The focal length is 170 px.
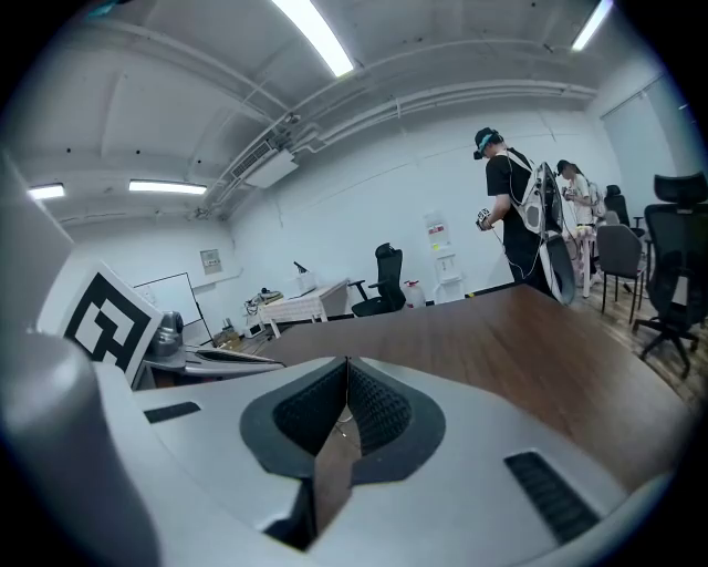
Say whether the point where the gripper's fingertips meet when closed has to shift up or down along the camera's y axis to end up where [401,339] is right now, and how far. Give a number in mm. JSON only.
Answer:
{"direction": "down", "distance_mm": 148}

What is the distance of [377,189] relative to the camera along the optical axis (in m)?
2.27

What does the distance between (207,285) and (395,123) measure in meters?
4.63

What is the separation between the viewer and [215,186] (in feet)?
7.96

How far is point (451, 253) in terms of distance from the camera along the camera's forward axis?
188.3 cm

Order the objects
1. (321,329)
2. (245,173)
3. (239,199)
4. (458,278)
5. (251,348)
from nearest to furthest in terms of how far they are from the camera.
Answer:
(321,329)
(458,278)
(245,173)
(251,348)
(239,199)

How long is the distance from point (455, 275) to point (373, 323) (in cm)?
175.3

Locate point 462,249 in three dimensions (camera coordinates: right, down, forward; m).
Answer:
(1.512, -0.372, 1.979)

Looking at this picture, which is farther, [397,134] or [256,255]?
[256,255]

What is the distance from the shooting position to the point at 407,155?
200.8 centimetres

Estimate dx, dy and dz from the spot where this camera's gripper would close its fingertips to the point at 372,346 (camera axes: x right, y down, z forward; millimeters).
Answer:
(82, 176, 428)

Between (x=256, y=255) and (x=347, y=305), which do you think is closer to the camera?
(x=347, y=305)

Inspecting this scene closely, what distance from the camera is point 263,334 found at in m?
3.28

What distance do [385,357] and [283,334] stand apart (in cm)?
63.3

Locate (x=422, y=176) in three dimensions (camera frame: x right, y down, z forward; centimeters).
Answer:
(99.4, -139.0, 200.2)

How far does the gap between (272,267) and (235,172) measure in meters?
1.89

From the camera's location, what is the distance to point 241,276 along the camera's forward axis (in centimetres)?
371.9

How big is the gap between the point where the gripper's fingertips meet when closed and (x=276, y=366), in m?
0.10

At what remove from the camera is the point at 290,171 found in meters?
2.48

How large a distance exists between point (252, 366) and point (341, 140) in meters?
3.17

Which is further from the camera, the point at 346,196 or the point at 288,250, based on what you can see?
the point at 288,250

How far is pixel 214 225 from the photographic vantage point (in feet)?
10.70

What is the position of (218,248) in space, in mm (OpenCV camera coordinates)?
(-3078, -677, 3315)

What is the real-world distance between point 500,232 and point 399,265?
60.39 inches

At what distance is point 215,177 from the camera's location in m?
2.33

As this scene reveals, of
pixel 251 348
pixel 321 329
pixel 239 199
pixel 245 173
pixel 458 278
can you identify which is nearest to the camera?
pixel 321 329

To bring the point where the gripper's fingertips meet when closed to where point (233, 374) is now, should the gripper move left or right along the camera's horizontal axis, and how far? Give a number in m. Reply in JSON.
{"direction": "left", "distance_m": 0.090}
